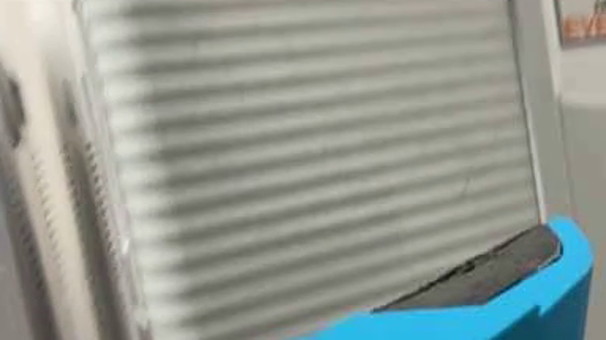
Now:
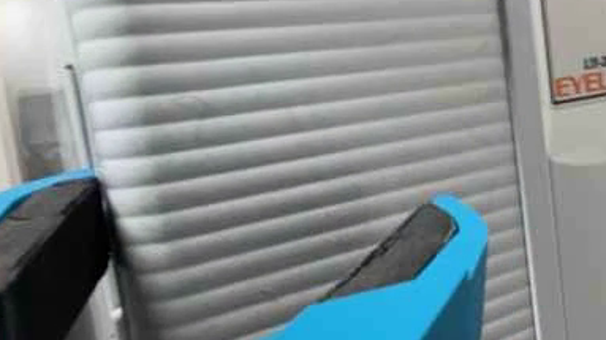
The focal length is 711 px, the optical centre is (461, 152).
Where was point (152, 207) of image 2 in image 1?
[149, 138]
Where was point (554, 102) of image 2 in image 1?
[563, 44]
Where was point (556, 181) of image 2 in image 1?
[566, 125]
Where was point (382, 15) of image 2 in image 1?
out of view
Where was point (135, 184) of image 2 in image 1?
[132, 114]
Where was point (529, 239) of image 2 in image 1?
[539, 185]
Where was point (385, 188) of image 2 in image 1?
[385, 127]
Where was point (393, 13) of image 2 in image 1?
out of view
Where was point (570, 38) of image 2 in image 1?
out of view
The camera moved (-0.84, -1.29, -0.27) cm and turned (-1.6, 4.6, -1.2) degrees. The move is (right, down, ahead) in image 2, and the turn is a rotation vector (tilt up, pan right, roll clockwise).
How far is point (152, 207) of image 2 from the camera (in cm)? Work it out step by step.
Same point in image 1: (149, 138)
Lens distortion: small
Without the rotation = (149, 138) rotated by (1.6, -4.6, 1.2) degrees = (78, 110)
Disparity in y = 110 - 207 = -97 px
Pixels from centre = 110 - 152 = -42 px
Depth = (focal length * move down - pixels from centre * move ahead) / disparity = (711 * (-1.29) - (-42) * (-0.27)) / (-97) = (-917.19 - 11.34) / (-97) = -928.53 / (-97) = 9.6 cm
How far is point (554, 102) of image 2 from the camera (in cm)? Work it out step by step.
Same point in image 1: (563, 44)
Lens distortion: small
Without the rotation = (563, 44) rotated by (1.6, -4.6, 1.2) degrees = (508, 26)
Disparity in y = 26 - 102 = -76 px
Pixels from centre = 26 - 152 = -126 px
Depth = (focal length * move down - pixels from centre * move ahead) / disparity = (711 * (-1.29) - (-126) * (-0.27)) / (-76) = (-917.19 - 34.02) / (-76) = -951.21 / (-76) = 12.5 cm
